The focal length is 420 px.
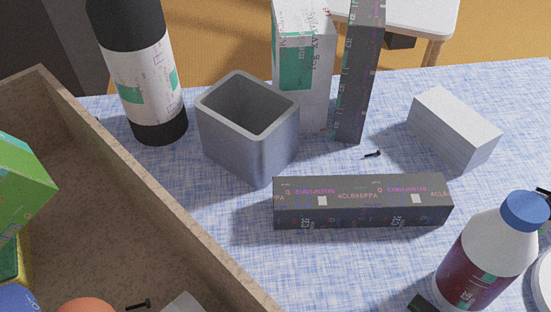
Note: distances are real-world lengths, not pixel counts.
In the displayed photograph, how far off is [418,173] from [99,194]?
1.230ft

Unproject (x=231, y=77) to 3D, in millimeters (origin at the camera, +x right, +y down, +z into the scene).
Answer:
(-54, -96, 510)

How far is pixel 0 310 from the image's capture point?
0.275 metres

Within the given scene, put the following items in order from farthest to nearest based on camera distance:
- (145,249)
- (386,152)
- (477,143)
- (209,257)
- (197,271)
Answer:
(386,152) > (477,143) > (145,249) > (197,271) > (209,257)

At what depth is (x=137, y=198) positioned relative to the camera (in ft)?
1.453

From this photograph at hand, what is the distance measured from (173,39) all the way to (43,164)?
1.504 m

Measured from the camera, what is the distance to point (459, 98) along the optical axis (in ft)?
2.009

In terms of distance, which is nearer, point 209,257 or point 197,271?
point 209,257

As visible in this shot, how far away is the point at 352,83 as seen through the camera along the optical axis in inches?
18.85

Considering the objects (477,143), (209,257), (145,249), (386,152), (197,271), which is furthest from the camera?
(386,152)

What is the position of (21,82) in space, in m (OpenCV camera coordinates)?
(-0.284, -0.082, 0.466)

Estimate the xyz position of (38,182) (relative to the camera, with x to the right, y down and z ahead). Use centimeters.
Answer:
(-20.9, 2.4, 36.6)

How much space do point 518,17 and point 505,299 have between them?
80.46 inches

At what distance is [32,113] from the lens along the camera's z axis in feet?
1.624

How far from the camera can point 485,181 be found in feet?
1.687

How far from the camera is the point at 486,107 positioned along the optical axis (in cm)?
60.0

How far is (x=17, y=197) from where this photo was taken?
36.1 cm

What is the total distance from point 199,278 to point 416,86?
1.389ft

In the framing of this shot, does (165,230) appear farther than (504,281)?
Yes

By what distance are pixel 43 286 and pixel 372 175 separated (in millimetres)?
367

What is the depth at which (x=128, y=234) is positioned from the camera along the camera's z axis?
46.4cm

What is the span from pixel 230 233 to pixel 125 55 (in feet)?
0.736
